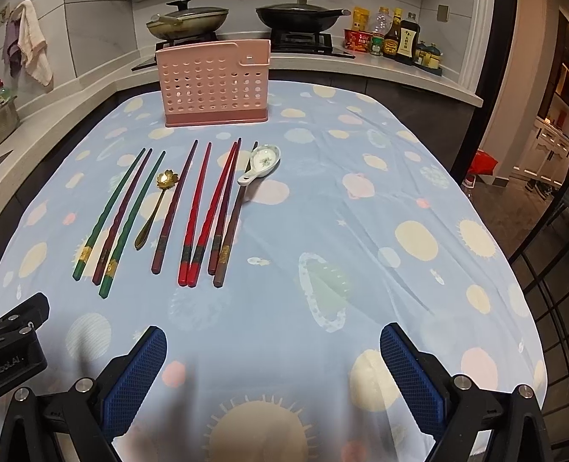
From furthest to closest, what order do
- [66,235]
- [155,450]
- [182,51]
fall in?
[182,51] > [66,235] > [155,450]

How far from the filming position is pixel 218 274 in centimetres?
21.0

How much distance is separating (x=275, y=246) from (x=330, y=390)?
0.130m

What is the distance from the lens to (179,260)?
219 millimetres

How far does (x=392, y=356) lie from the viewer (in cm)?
9.4

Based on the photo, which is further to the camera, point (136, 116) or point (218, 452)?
point (136, 116)

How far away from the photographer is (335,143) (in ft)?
1.251

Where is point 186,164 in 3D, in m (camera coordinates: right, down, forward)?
(-0.127, -0.090, 0.323)

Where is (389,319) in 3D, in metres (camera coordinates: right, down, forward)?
(0.085, 0.069, 0.188)

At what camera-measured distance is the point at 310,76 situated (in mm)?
703

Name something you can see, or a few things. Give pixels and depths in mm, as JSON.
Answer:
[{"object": "pink holder", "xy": [214, 83], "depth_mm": 366}, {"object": "chopsticks", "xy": [193, 217], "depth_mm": 254}]

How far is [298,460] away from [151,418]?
3.94 inches

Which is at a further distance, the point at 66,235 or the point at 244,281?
the point at 66,235

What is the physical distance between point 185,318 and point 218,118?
351 mm

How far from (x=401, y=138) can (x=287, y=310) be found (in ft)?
1.304

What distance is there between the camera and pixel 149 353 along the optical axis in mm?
88

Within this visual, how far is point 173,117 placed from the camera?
40.7 cm

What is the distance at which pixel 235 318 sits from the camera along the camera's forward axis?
18.4 cm
